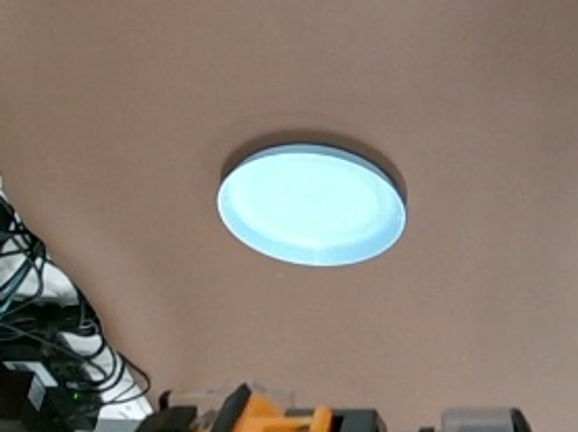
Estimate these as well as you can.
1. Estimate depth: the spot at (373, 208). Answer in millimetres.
The spot at (373, 208) sits about 804 mm away.
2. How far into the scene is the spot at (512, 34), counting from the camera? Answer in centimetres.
I'd say 60.8 cm.
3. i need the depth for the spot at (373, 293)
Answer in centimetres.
I'd say 94.7 cm.
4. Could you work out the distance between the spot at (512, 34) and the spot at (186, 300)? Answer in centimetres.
Close to 55.6 cm.
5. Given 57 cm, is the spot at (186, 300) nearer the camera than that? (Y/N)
N
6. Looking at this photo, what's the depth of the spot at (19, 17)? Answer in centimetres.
It's about 66.7 cm away.
